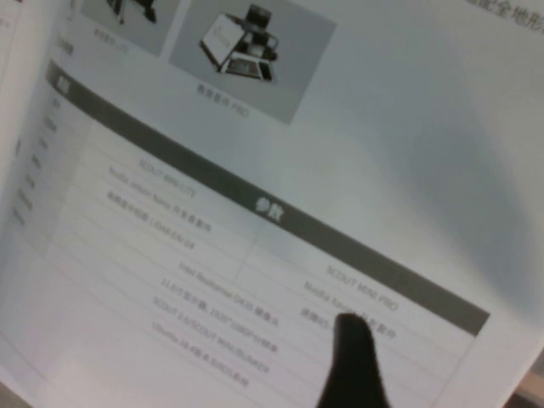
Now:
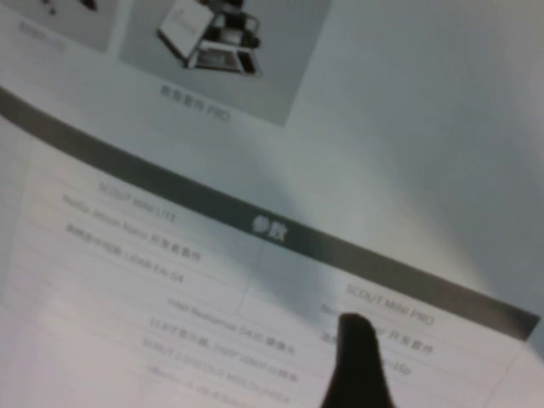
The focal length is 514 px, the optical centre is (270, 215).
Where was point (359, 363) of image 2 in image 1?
on the gripper
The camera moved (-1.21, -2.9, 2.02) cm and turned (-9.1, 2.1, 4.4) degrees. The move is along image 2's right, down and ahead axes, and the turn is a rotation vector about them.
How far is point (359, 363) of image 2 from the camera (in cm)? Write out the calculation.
Same point in image 1: it moves with the camera, so can't triangulate
Depth ≈ 9.3 cm
